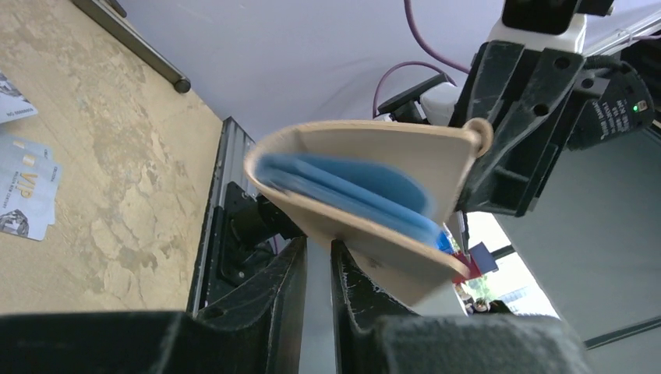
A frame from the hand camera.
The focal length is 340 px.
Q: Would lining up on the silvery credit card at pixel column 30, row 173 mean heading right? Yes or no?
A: no
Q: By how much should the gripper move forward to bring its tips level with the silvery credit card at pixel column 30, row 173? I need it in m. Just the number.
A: 0.132
